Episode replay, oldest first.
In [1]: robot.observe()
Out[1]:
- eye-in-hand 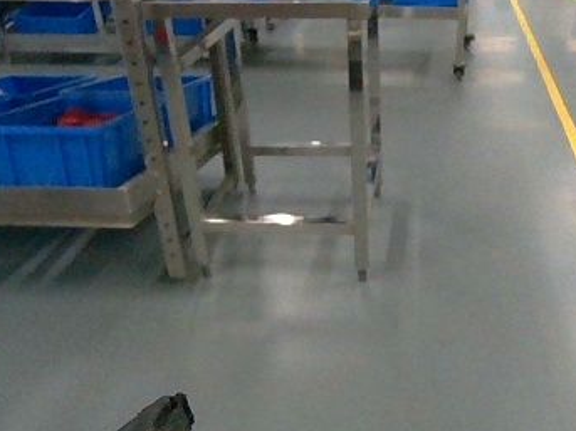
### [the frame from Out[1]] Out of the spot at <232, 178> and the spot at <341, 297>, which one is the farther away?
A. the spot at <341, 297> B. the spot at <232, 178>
B

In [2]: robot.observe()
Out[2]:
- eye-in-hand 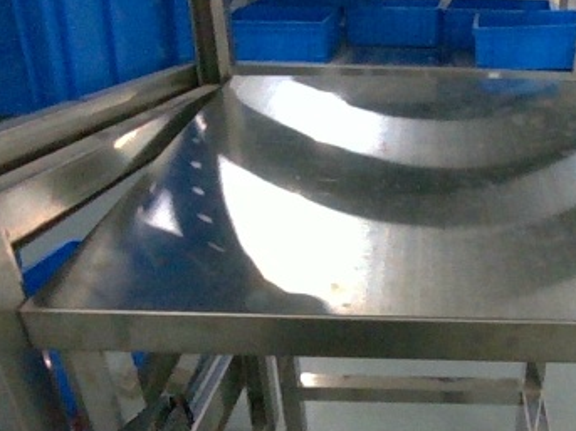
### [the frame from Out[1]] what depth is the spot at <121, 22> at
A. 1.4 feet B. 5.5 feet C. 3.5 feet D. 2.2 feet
B

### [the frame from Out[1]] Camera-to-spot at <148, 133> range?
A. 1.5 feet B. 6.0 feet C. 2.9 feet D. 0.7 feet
B

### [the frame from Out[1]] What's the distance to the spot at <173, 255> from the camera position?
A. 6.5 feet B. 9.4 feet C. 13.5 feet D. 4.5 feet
A

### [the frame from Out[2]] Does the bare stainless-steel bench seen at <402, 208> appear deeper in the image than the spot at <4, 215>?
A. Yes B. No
A

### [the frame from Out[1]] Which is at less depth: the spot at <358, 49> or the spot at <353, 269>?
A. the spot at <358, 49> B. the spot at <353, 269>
A

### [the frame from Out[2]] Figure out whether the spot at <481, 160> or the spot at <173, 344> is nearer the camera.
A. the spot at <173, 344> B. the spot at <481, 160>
A

